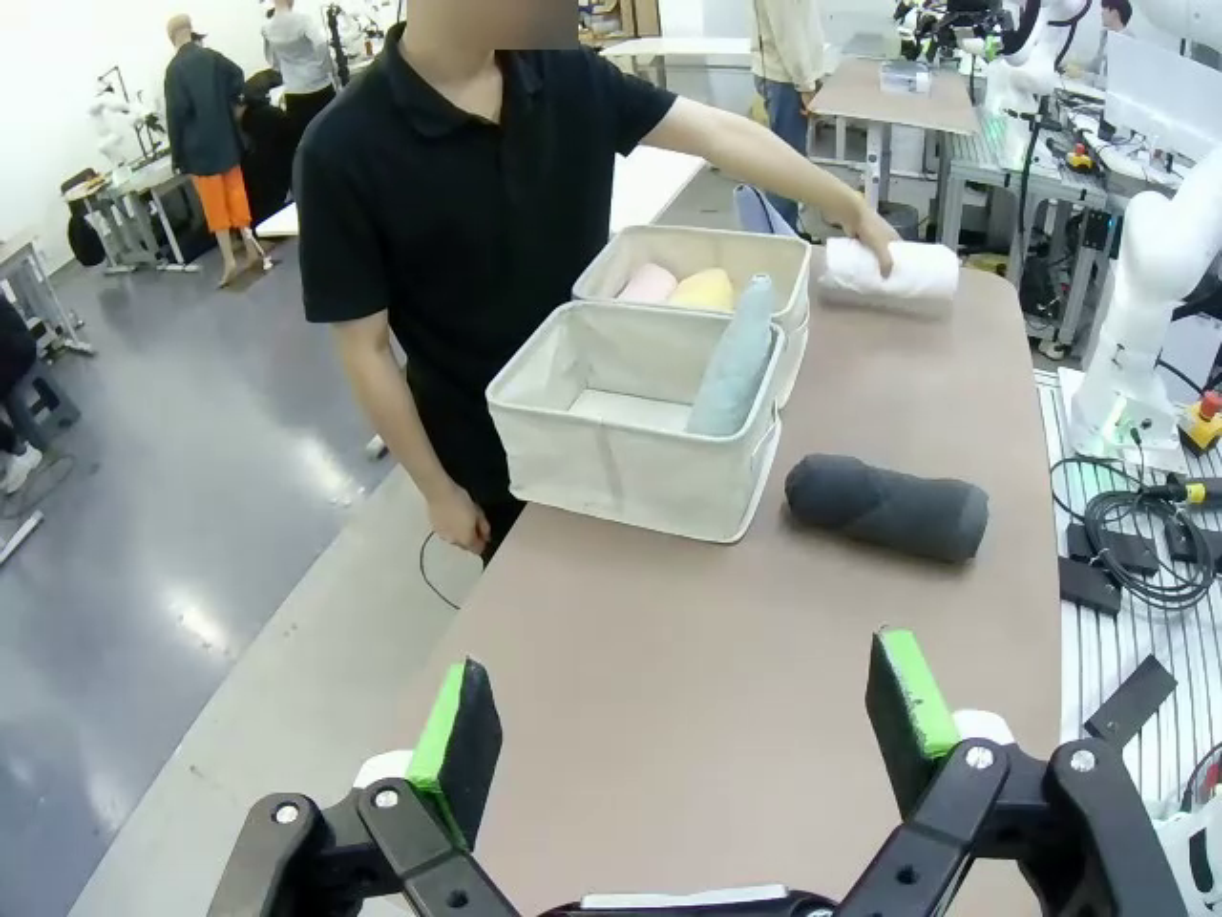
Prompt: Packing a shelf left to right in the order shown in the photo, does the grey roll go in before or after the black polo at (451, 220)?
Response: After.

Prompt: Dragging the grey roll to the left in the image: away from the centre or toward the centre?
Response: Toward the centre.

